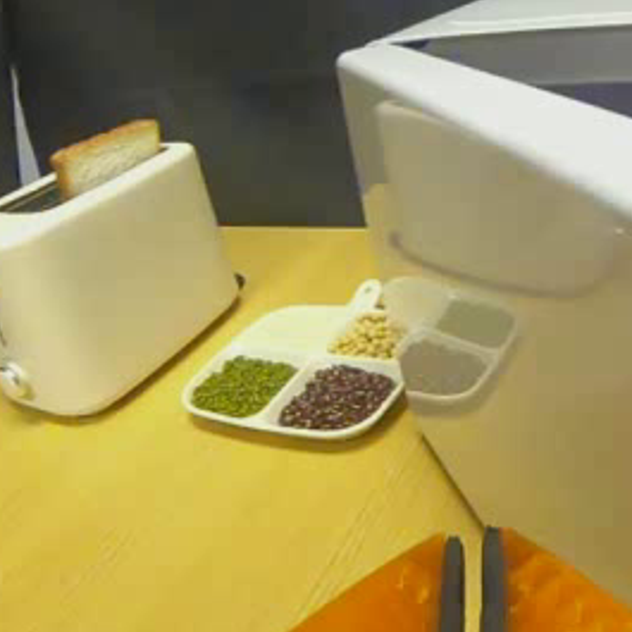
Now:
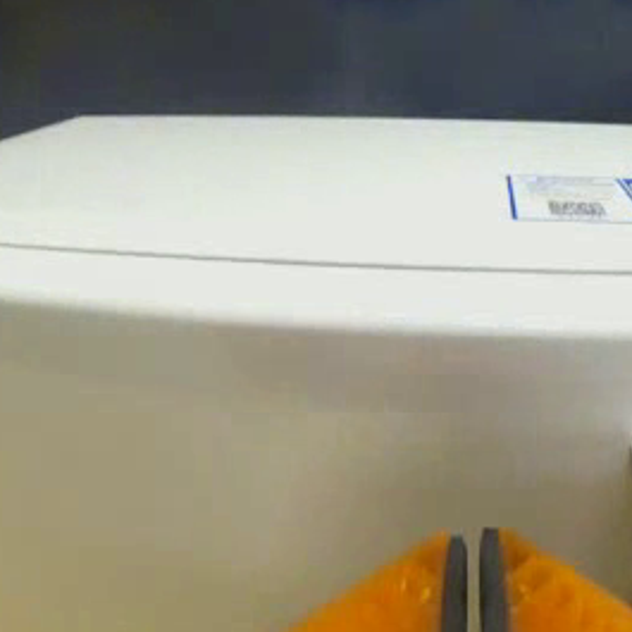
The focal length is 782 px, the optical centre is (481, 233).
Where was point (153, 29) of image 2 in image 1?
out of view
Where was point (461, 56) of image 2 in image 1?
out of view
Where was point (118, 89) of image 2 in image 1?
out of view
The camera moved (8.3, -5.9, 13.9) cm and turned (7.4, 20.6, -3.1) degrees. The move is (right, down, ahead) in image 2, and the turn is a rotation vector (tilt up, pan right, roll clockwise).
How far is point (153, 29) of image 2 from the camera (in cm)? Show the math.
Same point in image 1: out of view, so can't triangulate
Depth ≈ 54.3 cm
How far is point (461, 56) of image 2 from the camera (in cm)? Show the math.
Same point in image 1: out of view, so can't triangulate
Depth ≈ 54.5 cm
